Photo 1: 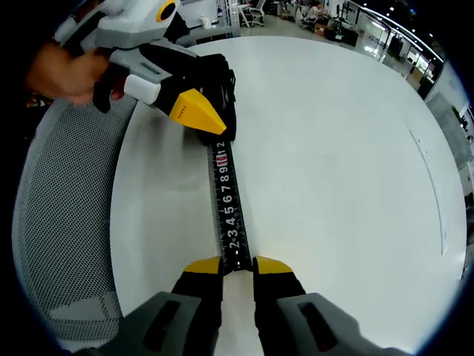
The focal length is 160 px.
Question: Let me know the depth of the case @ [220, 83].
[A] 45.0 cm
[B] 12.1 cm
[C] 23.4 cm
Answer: [B]

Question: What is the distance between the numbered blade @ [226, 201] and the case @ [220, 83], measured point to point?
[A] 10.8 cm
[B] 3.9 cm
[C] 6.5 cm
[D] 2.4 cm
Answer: [A]

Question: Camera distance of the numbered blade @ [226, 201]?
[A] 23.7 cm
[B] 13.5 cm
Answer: [B]

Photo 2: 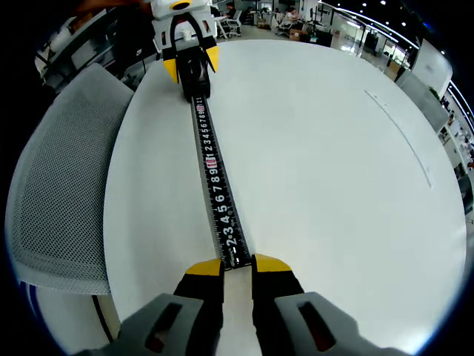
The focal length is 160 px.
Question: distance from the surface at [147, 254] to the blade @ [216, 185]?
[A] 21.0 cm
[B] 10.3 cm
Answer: [B]

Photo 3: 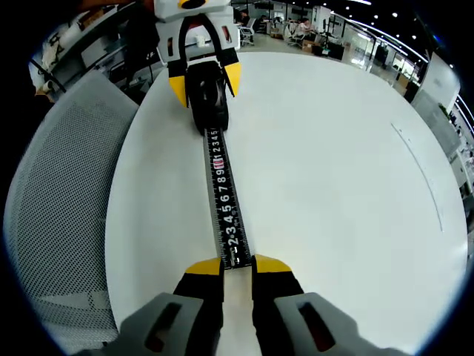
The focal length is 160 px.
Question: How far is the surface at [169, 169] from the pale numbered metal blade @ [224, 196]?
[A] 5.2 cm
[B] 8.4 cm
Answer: [B]

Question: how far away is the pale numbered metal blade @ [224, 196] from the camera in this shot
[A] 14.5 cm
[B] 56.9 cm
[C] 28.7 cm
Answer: [A]

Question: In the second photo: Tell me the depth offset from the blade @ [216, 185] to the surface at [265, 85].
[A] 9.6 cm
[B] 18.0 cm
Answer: [A]

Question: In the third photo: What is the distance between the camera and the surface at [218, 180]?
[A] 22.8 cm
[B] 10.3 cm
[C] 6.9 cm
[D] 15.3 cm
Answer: [D]

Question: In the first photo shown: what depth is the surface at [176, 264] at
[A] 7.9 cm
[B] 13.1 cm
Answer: [B]

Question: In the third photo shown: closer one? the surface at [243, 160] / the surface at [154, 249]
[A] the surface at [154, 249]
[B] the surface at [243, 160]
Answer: [A]

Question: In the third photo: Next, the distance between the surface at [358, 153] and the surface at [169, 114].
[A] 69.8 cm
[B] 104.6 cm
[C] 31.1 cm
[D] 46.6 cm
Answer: [C]

